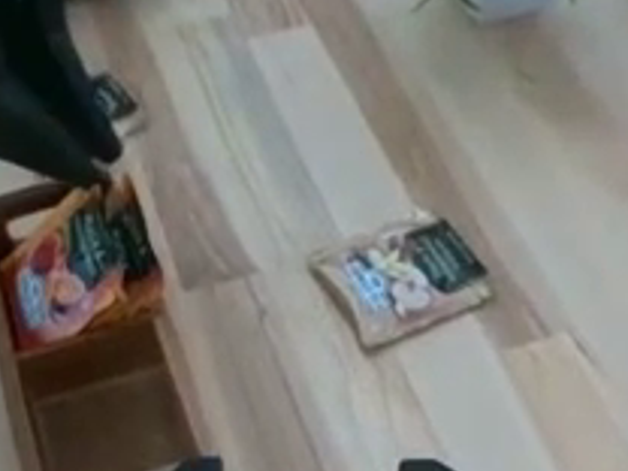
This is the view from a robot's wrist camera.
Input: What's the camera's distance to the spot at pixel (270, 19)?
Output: 25.4 inches
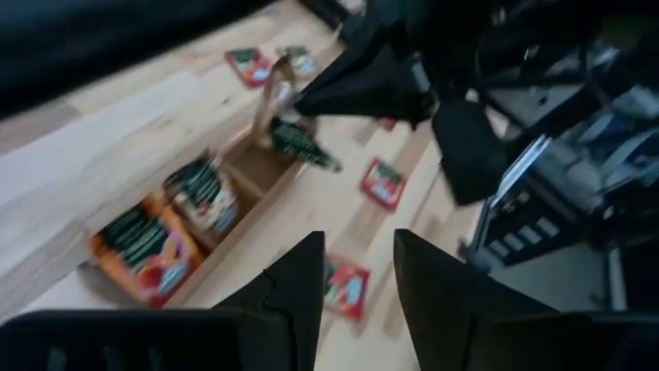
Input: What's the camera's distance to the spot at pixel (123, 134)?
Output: 14.8 inches
